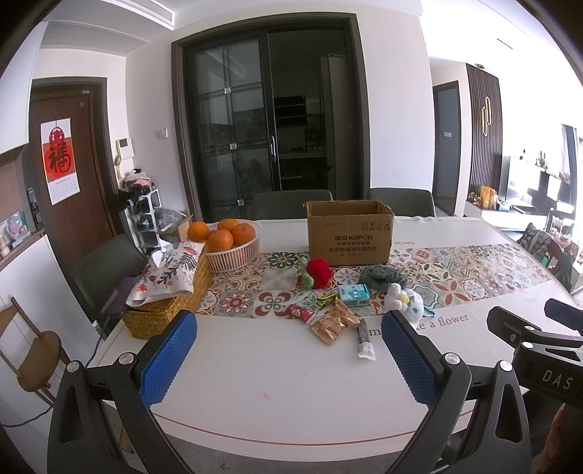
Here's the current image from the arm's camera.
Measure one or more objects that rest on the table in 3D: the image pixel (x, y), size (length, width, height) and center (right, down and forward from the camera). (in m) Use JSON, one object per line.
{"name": "white snack stick", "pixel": [366, 348], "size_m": [0.084, 0.030, 0.017], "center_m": [0.138, 0.196, 0.380]}
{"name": "brown snack bag", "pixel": [328, 327], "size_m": [0.076, 0.061, 0.035], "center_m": [0.087, 0.172, 0.417]}
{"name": "red snack packet", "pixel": [293, 311], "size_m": [0.059, 0.022, 0.018], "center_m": [0.015, 0.165, 0.462]}

